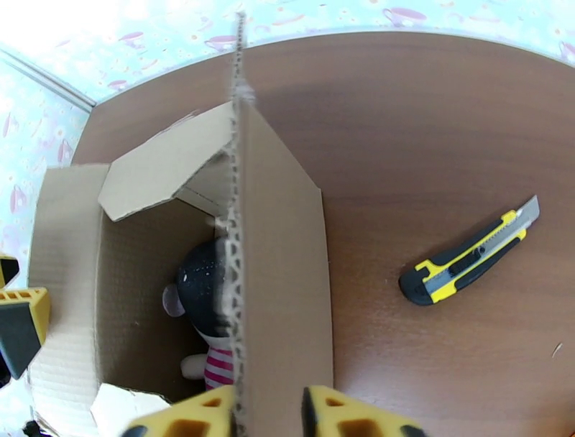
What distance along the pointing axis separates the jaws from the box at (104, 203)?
13 centimeters
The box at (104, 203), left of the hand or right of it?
left
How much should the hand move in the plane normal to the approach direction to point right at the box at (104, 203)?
left by 13 centimeters, then up by 2 centimeters
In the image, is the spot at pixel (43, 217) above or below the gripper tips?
above
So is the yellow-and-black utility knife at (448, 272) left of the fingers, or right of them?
right
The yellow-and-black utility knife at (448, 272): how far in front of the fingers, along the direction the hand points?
14 centimeters
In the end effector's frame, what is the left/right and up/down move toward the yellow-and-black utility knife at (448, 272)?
right by 15 centimeters, then down by 5 centimeters
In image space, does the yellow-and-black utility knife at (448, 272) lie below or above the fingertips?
above
